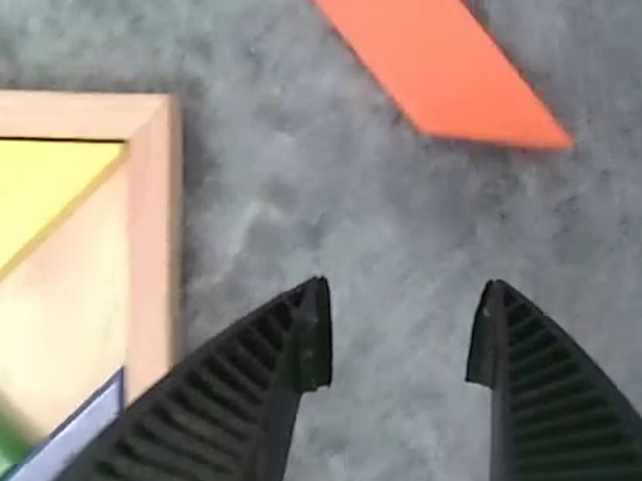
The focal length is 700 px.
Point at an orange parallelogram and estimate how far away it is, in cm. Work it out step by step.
Position in the image: (406, 23)
Opposite edges: (389, 93), (476, 20)
Size in pixels = sqrt((476 - 389)^2 + (93 - 20)^2) = 114 px
True size ≈ 2.6 cm
Distance from the camera = focal length * true size / size in pixels = 700 * 2.6 / 114 = 16.0 cm
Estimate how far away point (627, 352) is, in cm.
17.2
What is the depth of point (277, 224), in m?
0.171
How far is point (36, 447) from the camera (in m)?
0.171
